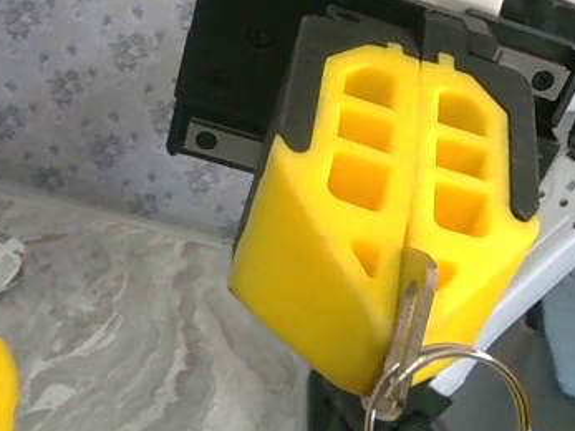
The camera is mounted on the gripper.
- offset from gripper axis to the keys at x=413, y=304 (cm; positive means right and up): 1.1, 0.8
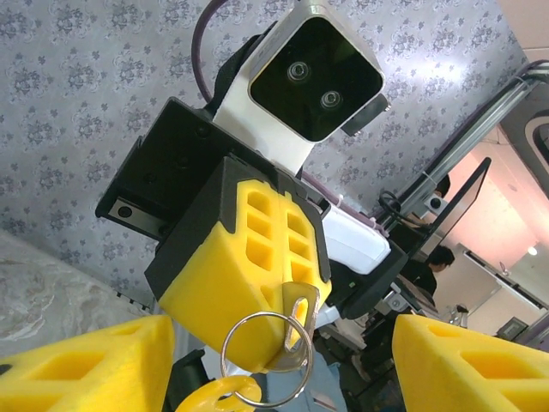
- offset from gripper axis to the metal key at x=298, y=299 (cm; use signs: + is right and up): 0.4, 0.6
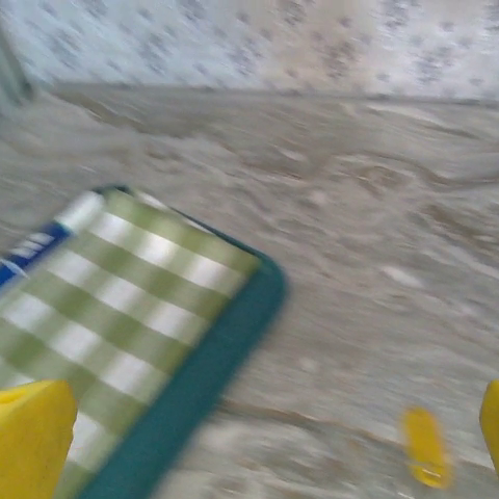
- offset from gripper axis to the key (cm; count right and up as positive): 9.7, -15.9
